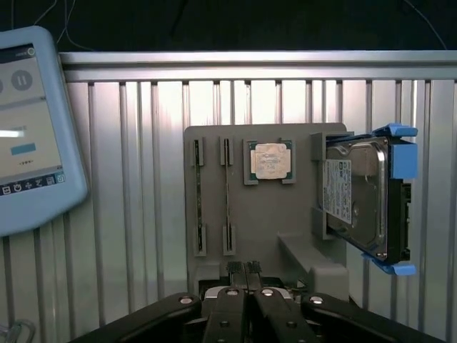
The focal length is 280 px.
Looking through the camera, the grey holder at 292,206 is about 14.3 inches away.
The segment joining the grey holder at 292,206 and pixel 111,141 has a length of 9.7 inches.
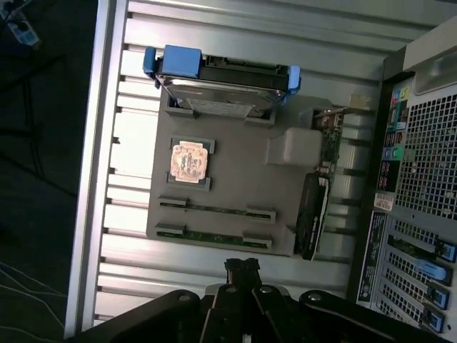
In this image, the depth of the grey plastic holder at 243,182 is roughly 14.2 inches.
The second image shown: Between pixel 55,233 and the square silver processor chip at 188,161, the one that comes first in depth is the square silver processor chip at 188,161.
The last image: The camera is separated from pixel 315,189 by 11.6 inches.
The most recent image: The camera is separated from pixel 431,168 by 10.5 inches.
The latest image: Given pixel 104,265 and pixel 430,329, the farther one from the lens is pixel 104,265.
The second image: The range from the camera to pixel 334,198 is 14.7 inches.
